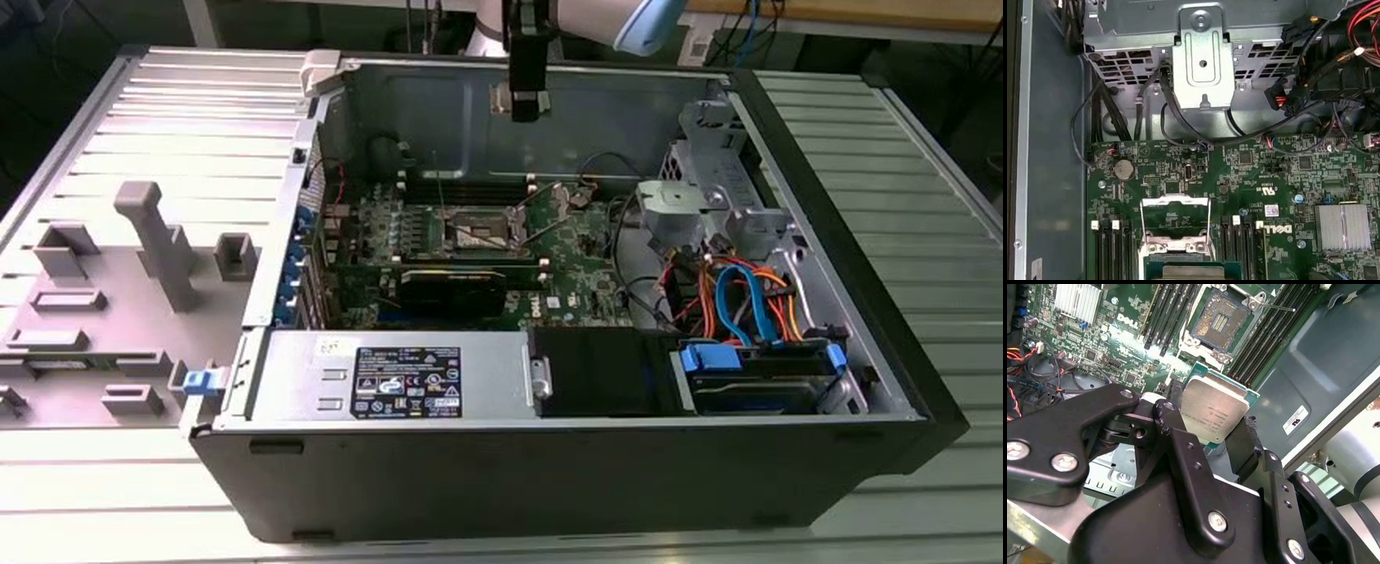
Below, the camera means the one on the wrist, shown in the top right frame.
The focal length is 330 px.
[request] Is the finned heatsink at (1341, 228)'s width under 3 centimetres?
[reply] nope
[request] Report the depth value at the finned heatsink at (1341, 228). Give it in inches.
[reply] 12
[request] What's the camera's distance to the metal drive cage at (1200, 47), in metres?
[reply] 0.26
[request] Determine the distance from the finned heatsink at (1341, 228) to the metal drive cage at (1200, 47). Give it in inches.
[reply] 8
